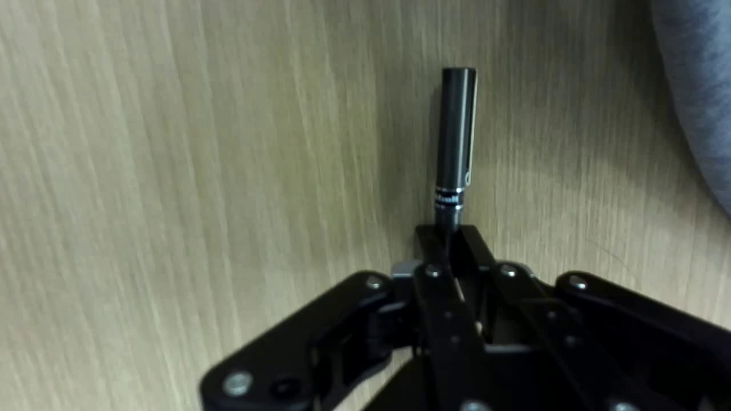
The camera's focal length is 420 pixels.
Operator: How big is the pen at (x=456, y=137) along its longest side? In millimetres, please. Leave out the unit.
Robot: 63
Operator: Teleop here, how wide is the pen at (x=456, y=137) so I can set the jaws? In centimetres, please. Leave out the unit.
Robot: 1.2
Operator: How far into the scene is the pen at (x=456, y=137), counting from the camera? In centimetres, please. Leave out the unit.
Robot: 14.3
